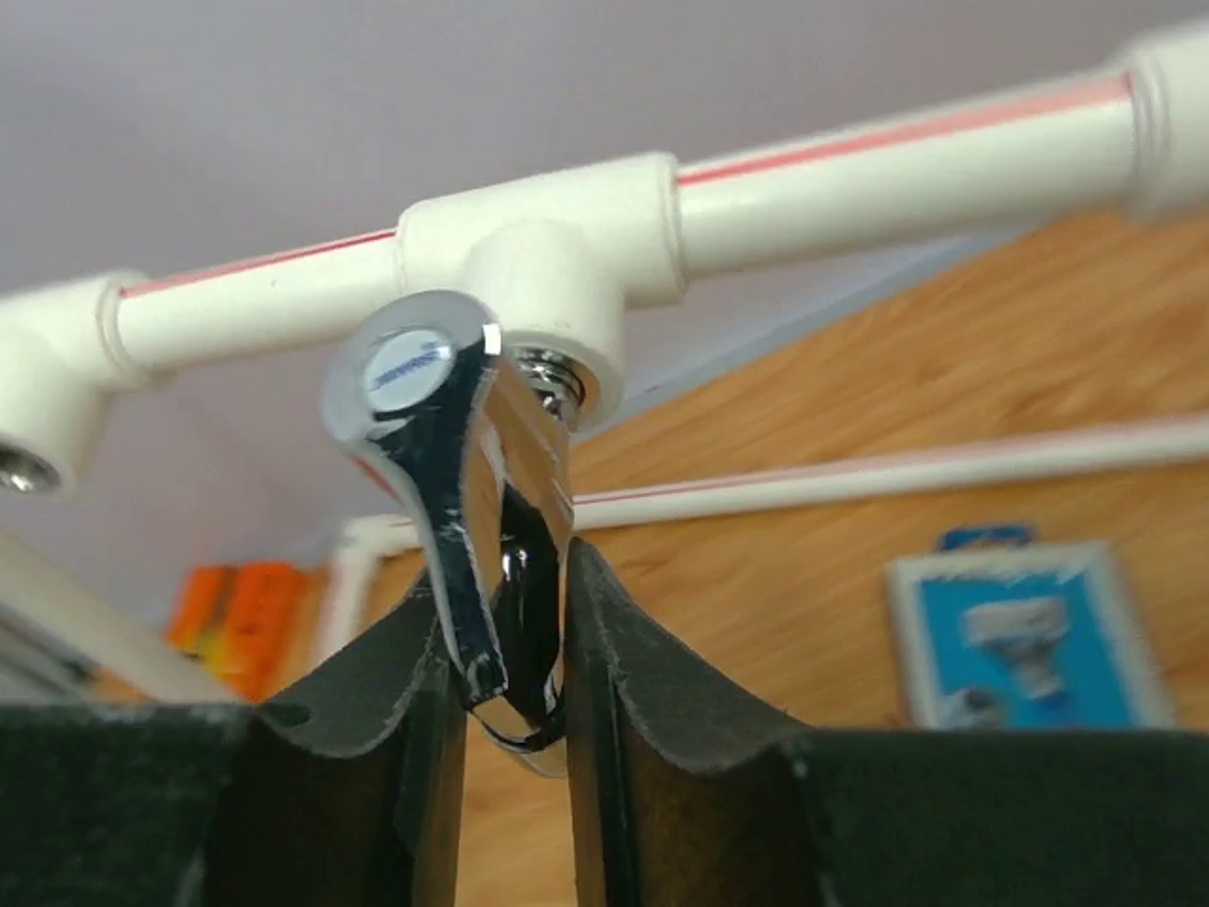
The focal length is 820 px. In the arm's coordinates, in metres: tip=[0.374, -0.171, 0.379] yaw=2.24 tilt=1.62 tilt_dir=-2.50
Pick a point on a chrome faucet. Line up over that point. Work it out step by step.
Chrome faucet: at (446, 405)
Where the gripper would land: (522, 556)
Offset right in the image ≈ 0.008 m (as if seen from straight overhead; perspective puts the point's pixel left of the landing spot)
Offset up in the image ≈ -0.008 m (as if seen from straight overhead; perspective puts the point's pixel above the landing spot)
Image right, in the arm's axes = (cos(yaw), sin(yaw)) = (cos(2.24), sin(2.24)) = (-0.620, 0.784)
Image up, in the arm's axes = (-sin(yaw), cos(yaw)) = (-0.784, -0.620)
Move = offset right × image right + offset up × image up = 0.008 × (-0.620, 0.784) + (-0.008) × (-0.784, -0.620) = (0.001, 0.011) m
New position = tip + move = (0.374, -0.171) + (0.001, 0.011) = (0.375, -0.160) m
Length of the move = √(0.001² + 0.011²) = 0.011 m
Lined up before moving (within 0.02 m)? 0.011 < 0.02, so yes
